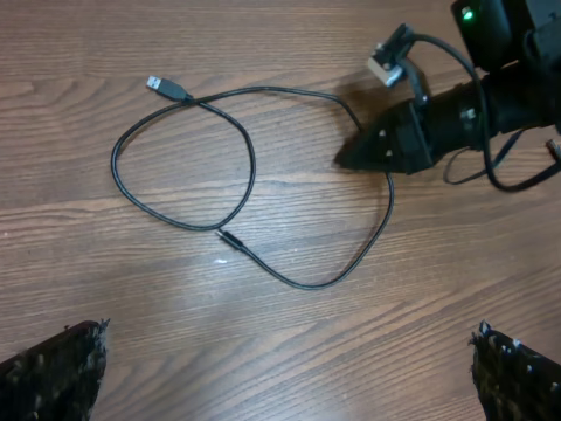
Could you estimate how far point column 5, row 43 is from the camera? Use a full sentence. The z-distance from the camera to point column 5, row 43 is 37.9 centimeters.
Could you estimate how far point column 44, row 349 is from the camera? Use a full sentence. The z-distance from the camera to point column 44, row 349 is 7.6 centimeters.
Could you estimate how far point column 397, row 278 is from the camera? Use a full sentence. The z-distance from the camera to point column 397, row 278 is 43.3 centimeters.
Could you estimate how far point column 147, row 61 is from the camera? Use a full sentence. The z-distance from the camera to point column 147, row 61 is 40.8 centimeters.
